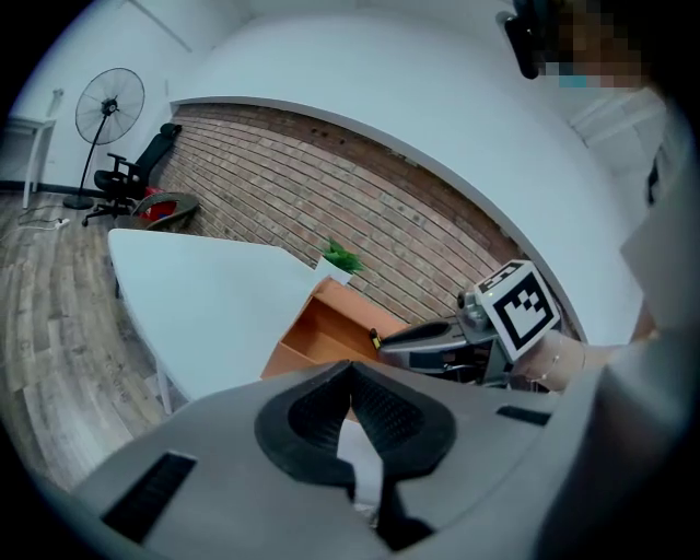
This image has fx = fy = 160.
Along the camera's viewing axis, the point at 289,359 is 14.2 cm out.
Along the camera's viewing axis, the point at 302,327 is 26.5 cm out.
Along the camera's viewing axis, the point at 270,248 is 59.8 cm out.
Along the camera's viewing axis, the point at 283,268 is 49.5 cm out.
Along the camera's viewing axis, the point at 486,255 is 70.5 cm out.
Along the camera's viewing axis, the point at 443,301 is 75.9 cm out.
